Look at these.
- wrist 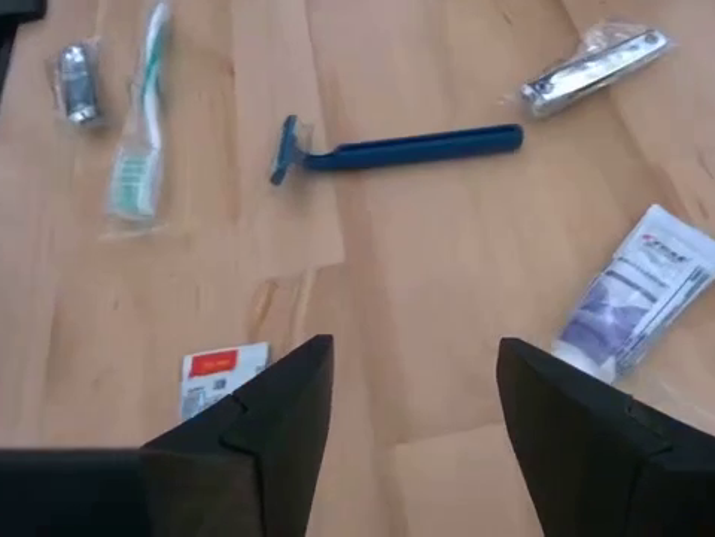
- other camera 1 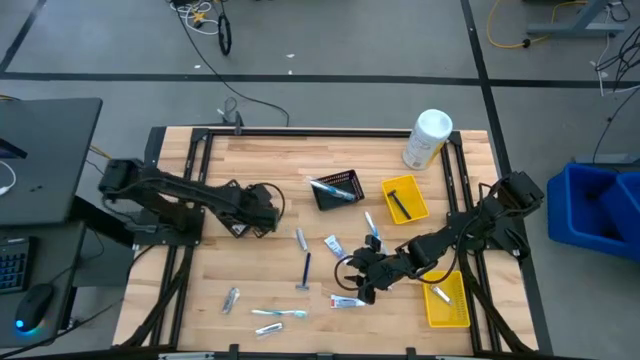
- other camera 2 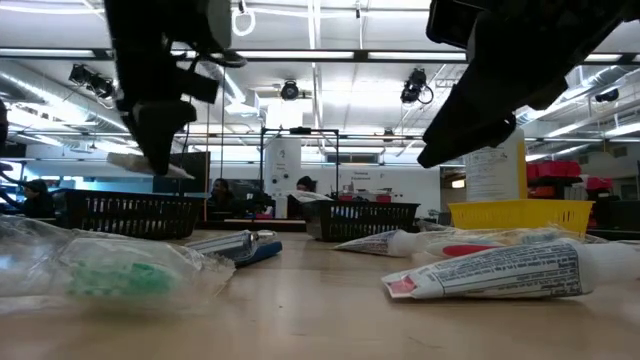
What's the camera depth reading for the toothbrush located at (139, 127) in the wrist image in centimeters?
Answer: 26.8 centimetres.
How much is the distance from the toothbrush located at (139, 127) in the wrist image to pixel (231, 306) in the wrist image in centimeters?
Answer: 12.7 centimetres.
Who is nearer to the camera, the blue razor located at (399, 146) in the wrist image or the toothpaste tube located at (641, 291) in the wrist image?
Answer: The toothpaste tube.
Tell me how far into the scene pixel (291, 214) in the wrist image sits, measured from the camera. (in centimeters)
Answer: 22.7 centimetres.
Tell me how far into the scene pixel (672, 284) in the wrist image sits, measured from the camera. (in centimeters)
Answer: 16.8 centimetres.
